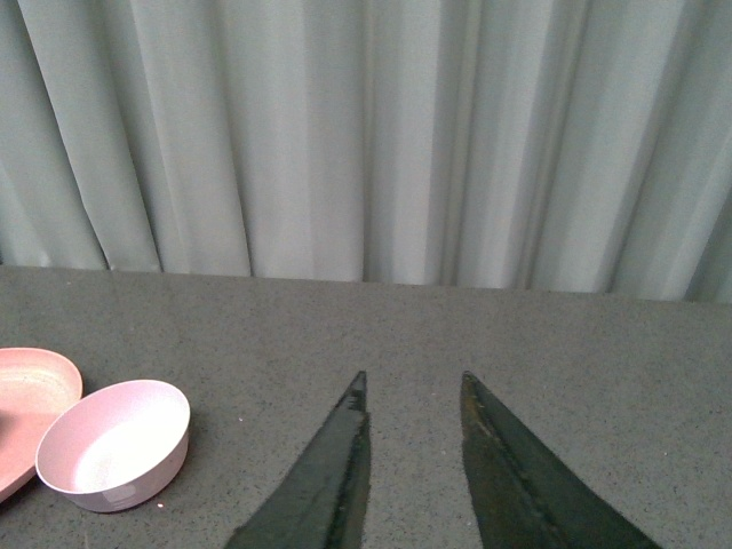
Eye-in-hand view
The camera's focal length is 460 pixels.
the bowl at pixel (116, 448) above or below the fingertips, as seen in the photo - below
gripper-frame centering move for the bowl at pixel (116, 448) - left 24.2 centimeters and down 27.7 centimeters
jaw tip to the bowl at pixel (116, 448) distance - 42.3 centimeters
